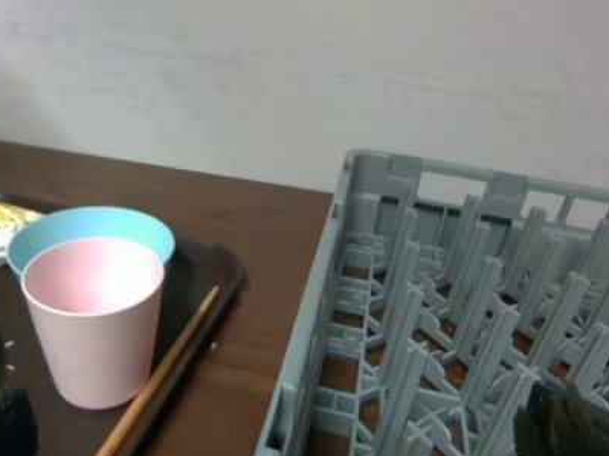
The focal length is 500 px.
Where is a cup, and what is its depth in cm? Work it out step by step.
Position in the image: (95, 278)
Opposite edges: (93, 238), (93, 407)
Span in the image = 407 − 238 = 169 px
True span ≈ 9.9 cm
Depth = focal length × true span ÷ span in the image = 500 × 9.9 ÷ 169 = 29.3 cm
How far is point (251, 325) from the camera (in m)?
0.378
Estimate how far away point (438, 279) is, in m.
0.447
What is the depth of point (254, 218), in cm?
53.6
